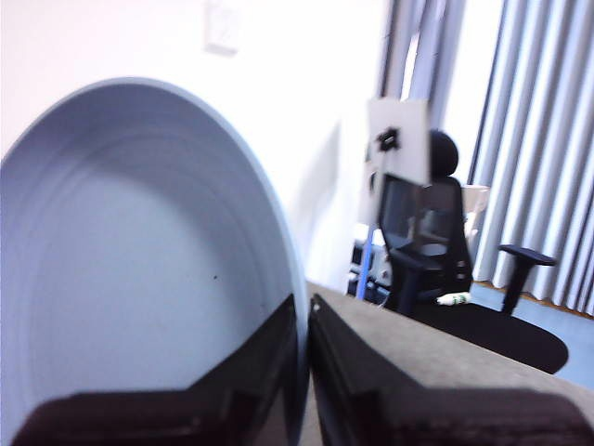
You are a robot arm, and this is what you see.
**Question:** Find out if the point at 272,361 is farther than 20 centimetres from the camera
**Answer:** No

**Question:** Distance between the point at 272,361 and the point at 52,382 please
No need to be exact.
**Answer:** 14 centimetres

**Question:** Tell me the distance from the camera to the point at 52,382. No need to be exact.
**Answer:** 18 centimetres

**Question:** What's the straight distance from the point at 223,329 over to the point at 205,263? No need to be exact.
**Answer:** 3 centimetres

**Question:** Tell me the distance from the viewpoint to the point at 12,197. No need to be exact.
**Answer:** 18 centimetres

